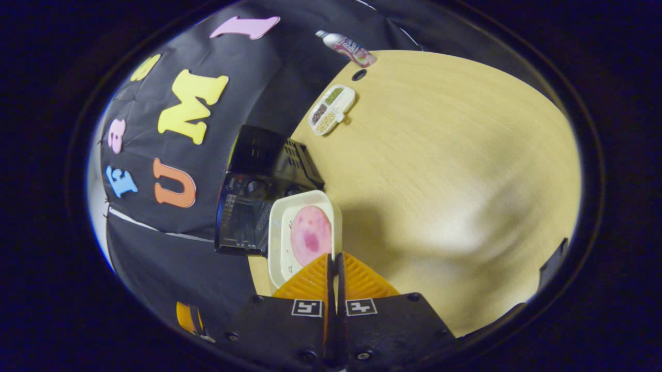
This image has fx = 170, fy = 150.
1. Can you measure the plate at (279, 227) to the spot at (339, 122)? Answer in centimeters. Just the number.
27.7
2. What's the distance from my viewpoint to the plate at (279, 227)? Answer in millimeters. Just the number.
237
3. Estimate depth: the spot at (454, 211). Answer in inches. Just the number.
6.0
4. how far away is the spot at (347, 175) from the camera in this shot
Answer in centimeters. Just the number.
30.8
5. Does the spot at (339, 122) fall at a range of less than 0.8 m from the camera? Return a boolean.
True
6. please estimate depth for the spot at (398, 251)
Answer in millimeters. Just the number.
196
